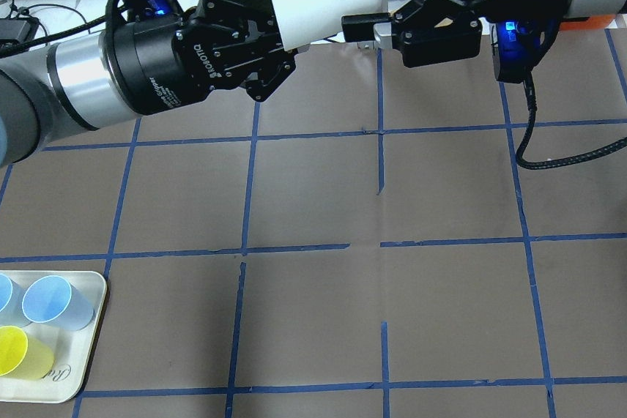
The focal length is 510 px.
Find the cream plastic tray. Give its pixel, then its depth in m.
(14, 337), 0.796 m
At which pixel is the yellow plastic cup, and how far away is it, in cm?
(5, 351), 80.7 cm
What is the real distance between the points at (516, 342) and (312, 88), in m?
0.631
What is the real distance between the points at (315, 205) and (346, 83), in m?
0.287
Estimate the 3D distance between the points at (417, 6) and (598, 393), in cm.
63.0
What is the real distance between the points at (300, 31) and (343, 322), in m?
0.516
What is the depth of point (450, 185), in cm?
92.9
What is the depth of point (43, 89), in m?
0.414
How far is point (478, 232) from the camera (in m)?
0.883
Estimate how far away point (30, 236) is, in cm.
93.3
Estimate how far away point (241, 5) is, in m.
0.397
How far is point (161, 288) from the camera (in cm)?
87.2
